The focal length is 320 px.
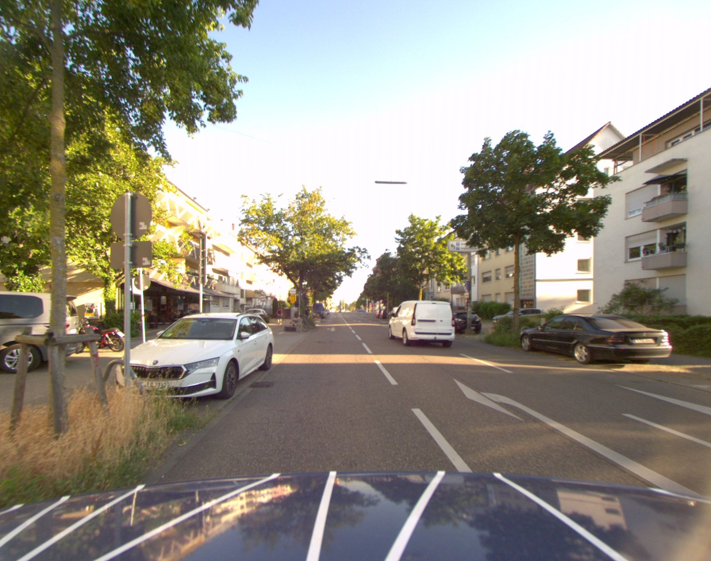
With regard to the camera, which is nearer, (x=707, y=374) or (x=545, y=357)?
(x=707, y=374)

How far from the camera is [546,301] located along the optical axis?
30008 mm

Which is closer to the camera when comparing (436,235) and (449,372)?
(449,372)

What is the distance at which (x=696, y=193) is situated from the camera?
1842 centimetres

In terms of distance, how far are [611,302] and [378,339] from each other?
1791 cm

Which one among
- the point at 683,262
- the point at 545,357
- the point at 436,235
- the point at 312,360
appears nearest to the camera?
the point at 312,360

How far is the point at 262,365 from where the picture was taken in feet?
24.2

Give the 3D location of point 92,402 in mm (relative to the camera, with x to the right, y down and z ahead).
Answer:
(-2813, 1295, 3093)

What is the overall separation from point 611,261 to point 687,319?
932 centimetres

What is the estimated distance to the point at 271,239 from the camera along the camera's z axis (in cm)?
2414

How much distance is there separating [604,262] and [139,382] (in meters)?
28.3

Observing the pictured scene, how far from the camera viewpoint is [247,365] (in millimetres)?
6172

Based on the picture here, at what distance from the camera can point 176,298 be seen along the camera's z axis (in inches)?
1259

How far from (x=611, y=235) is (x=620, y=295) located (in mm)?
4791

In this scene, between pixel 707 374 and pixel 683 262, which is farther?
pixel 683 262

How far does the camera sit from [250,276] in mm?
49775

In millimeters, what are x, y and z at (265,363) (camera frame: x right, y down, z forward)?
(-2256, 2039, 7545)

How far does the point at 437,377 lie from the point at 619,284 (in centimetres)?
2179

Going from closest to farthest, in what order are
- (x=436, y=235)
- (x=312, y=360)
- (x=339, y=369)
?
(x=339, y=369), (x=312, y=360), (x=436, y=235)

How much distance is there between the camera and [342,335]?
710 inches

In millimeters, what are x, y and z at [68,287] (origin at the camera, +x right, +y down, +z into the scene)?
(-18555, 410, 19319)

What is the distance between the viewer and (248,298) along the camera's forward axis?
50.6 metres

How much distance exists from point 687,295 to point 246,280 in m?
46.7
